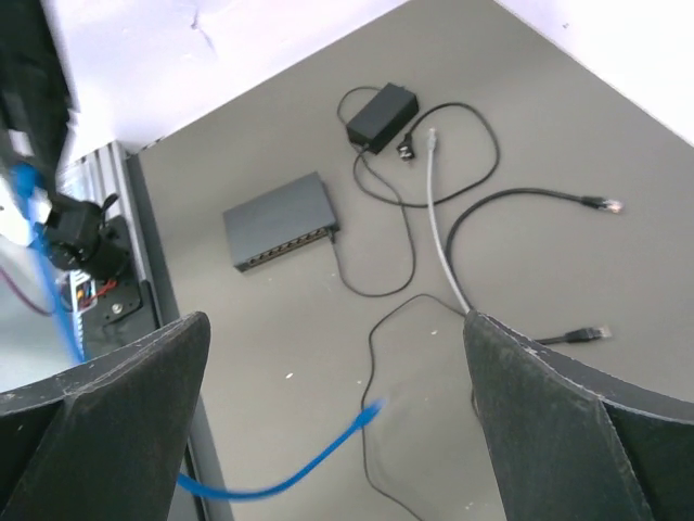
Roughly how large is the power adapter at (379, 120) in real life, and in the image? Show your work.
True size ≈ 11.1 cm
Edges: (357, 144), (408, 91)
Apparent size = sqrt((408 - 357)^2 + (144 - 91)^2) = 74 px
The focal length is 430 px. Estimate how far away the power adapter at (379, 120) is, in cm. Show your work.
Distance = focal length * true size / apparent size = 430 * 11.1 / 74 = 64.5 cm
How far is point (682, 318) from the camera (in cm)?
44.6
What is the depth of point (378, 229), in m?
0.593
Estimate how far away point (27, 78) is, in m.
0.238
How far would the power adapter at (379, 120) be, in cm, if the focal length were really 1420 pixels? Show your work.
Distance = focal length * true size / apparent size = 1420 * 11.1 / 74 = 213.0 cm
